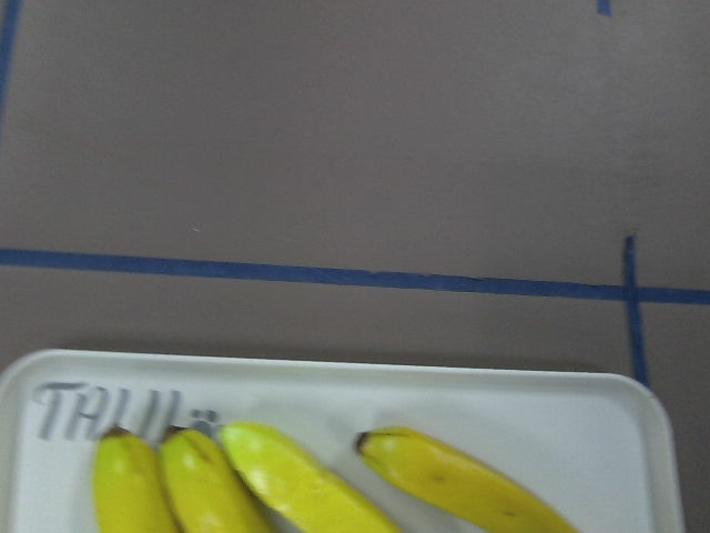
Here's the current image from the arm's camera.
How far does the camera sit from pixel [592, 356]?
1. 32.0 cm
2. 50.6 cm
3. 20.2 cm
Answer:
1
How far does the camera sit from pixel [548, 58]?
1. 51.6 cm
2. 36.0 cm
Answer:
2
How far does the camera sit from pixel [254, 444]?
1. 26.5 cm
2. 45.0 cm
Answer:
1
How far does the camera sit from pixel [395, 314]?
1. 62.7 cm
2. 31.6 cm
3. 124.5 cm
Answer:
2
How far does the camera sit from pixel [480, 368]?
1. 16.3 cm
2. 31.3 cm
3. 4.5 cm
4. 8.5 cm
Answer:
2
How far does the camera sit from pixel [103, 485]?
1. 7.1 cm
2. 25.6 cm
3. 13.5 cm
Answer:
2
